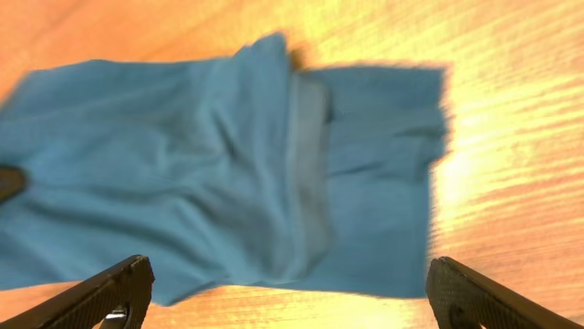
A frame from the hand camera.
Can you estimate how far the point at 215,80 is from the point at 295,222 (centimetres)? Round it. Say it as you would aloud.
eighteen centimetres
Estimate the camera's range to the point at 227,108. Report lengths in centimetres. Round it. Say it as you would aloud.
thirty-one centimetres
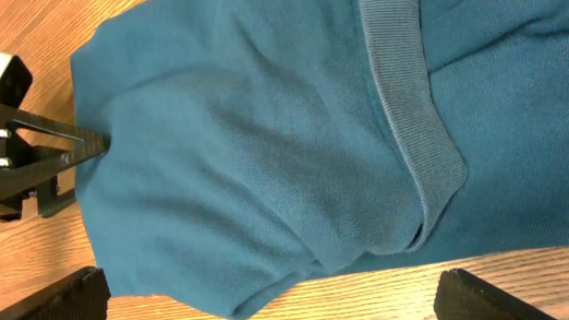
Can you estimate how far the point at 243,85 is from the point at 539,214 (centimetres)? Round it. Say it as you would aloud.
seventeen centimetres
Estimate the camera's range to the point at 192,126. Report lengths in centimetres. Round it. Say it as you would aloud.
twenty-three centimetres
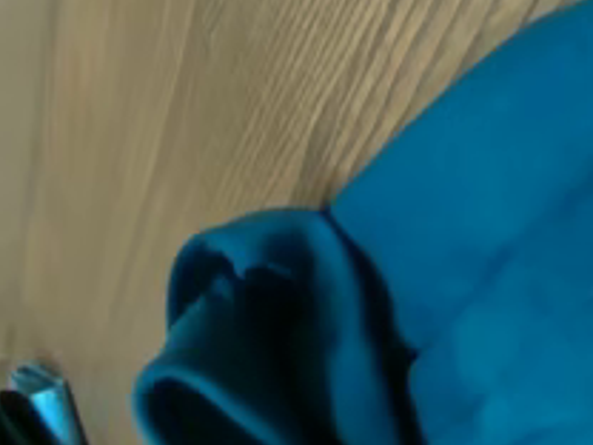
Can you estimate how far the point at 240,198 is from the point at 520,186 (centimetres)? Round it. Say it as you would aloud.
twenty-two centimetres
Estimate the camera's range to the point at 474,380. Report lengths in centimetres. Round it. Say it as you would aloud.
twenty-nine centimetres
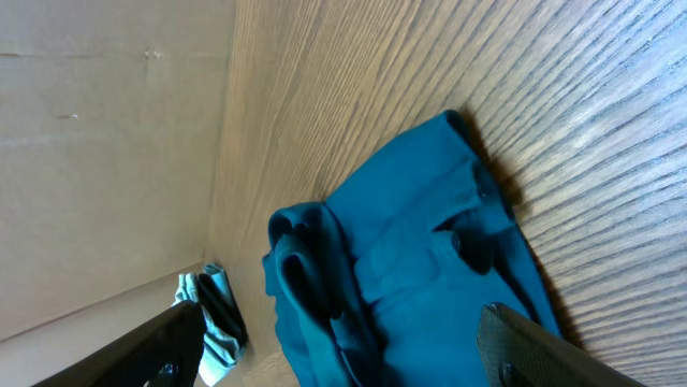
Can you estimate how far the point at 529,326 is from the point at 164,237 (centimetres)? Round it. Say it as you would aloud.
ninety-four centimetres
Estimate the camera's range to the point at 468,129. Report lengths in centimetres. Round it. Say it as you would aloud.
twenty-one centimetres
